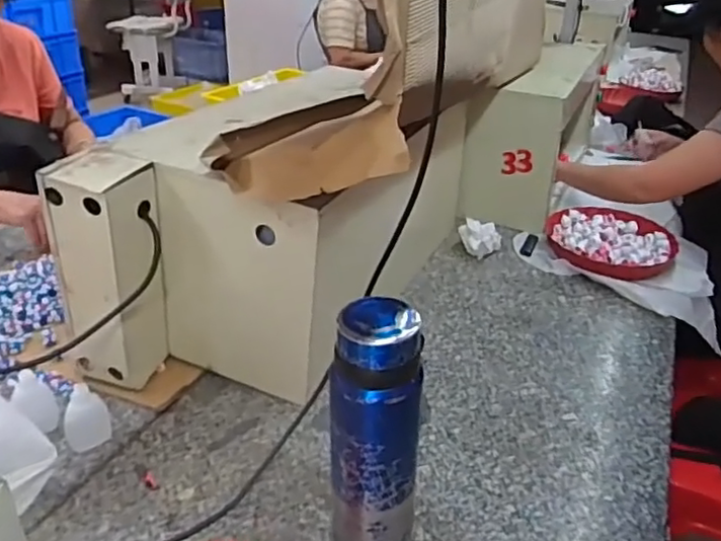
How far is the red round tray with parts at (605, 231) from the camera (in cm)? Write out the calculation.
Edge pixels: (545, 228), (675, 258)
Real span ≈ 25.4 cm
Apparent span = √((675 - 545)² + (258 - 228)²) = 133 px
Focal length ≈ 640 px
Depth = focal length × real span / apparent span = 640 × 25.4 / 133 = 122.2 cm
